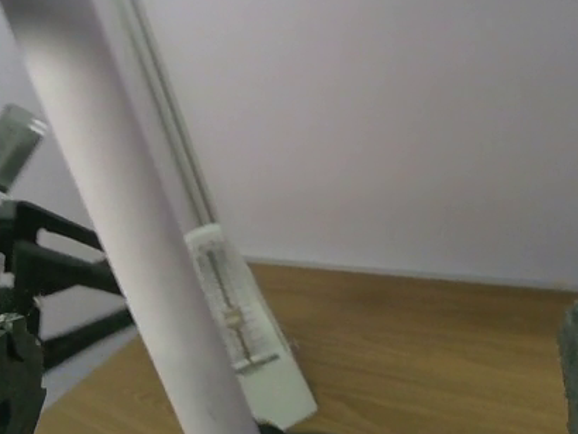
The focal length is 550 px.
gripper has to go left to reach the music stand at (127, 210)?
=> Yep
